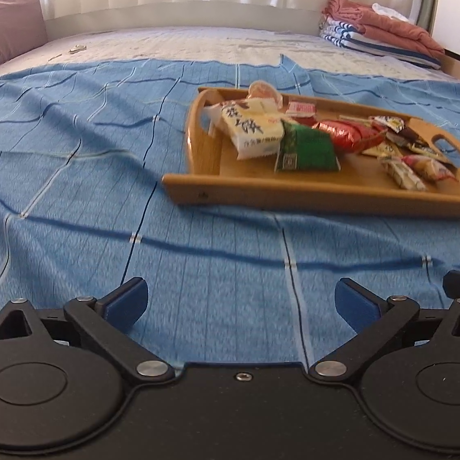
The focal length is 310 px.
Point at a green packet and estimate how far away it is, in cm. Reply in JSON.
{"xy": [307, 148], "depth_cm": 27.6}
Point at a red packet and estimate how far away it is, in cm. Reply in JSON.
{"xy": [351, 133], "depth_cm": 28.2}
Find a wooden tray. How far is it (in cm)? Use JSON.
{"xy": [335, 194], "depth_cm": 23.8}
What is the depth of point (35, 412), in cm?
3.7
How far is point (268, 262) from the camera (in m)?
0.20
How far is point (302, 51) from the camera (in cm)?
96.9
